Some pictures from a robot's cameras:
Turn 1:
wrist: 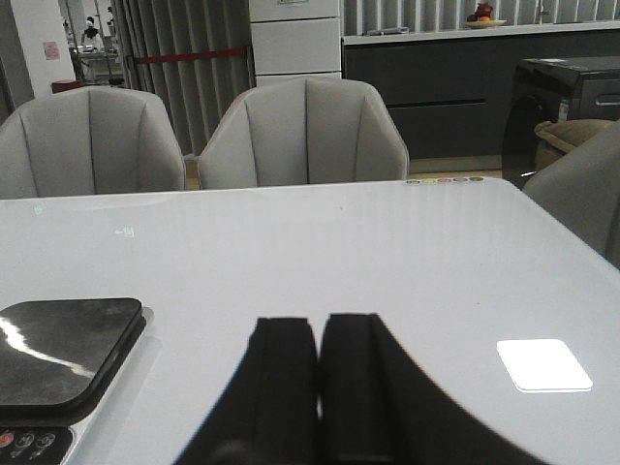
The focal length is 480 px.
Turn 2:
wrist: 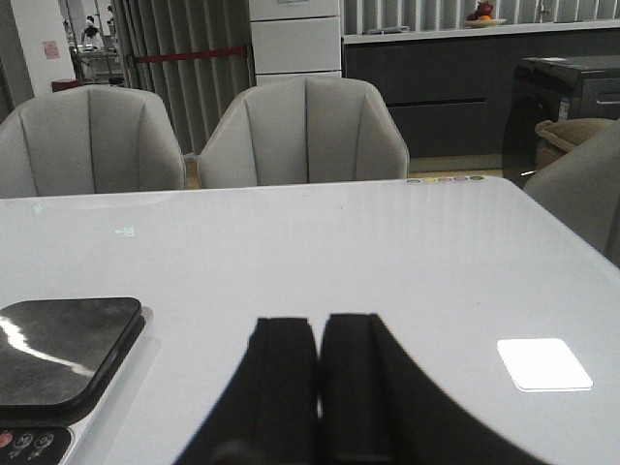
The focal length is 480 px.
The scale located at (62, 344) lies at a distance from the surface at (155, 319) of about 10.8 centimeters.
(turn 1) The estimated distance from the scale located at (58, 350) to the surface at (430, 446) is 39.6 centimeters.
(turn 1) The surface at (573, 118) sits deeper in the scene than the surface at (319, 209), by 87.3 centimeters.
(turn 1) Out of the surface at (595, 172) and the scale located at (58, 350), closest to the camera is the scale located at (58, 350).
